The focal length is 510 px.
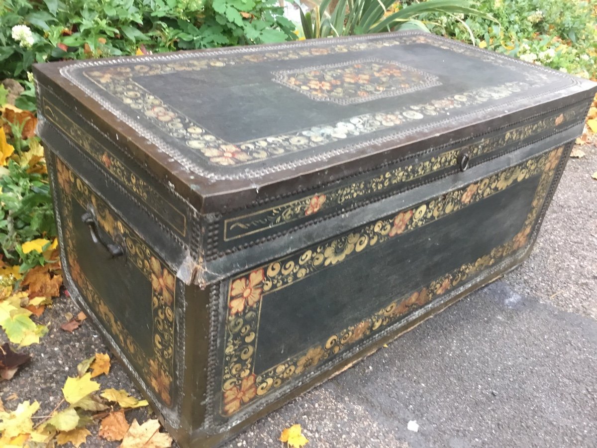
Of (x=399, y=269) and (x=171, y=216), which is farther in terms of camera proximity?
(x=399, y=269)

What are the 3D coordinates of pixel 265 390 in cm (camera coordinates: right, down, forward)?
(-9, 44, 135)

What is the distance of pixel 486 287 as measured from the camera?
208 centimetres

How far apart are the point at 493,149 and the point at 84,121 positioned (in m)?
1.10

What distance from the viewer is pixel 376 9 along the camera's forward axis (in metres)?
2.78

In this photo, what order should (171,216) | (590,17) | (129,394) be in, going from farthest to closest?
(590,17) → (129,394) → (171,216)

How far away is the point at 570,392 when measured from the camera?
1655 millimetres

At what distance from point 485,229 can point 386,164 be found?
2.44 feet

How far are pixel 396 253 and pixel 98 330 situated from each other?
0.95 m

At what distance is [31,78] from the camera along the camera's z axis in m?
1.81

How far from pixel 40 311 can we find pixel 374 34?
1636 mm

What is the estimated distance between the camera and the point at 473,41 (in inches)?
110

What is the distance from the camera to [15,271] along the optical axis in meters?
1.74

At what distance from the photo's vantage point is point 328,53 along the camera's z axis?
1.78 m

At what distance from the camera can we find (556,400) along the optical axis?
1.62m

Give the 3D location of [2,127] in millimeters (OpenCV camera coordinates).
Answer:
(-1062, -345, 1819)

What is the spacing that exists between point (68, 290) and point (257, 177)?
1.07 meters

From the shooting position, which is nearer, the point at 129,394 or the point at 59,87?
the point at 59,87

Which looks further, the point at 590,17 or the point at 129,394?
the point at 590,17

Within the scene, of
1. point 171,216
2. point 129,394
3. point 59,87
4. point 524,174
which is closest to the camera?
point 171,216

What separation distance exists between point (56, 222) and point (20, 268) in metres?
0.25

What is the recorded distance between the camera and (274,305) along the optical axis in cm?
119

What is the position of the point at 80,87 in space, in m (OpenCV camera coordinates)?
(-0.53, -0.33, 1.23)
